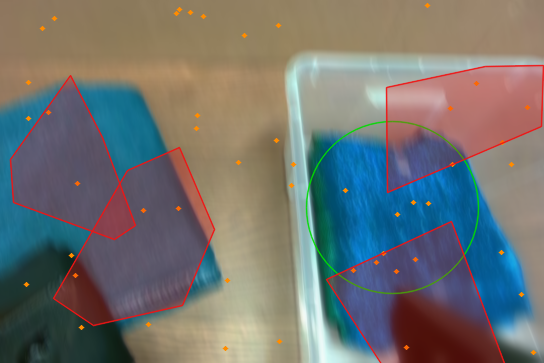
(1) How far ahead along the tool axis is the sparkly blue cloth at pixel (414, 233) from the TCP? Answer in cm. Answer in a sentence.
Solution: The axial distance from the jaws to the sparkly blue cloth at pixel (414, 233) is 21.7 cm.
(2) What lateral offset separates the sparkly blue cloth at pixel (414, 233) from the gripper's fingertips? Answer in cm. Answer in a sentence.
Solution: The off-center distance of the sparkly blue cloth at pixel (414, 233) from the gripper centerline is 19.2 cm right.
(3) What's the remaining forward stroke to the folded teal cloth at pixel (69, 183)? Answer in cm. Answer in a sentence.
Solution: The folded teal cloth at pixel (69, 183) lies ahead of the gripper tips, along the gripper axis, by 24.6 cm.
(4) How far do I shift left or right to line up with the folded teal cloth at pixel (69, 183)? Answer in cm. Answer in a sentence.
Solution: In the left-right direction, the folded teal cloth at pixel (69, 183) is displaced from the claw by 17.6 cm left.
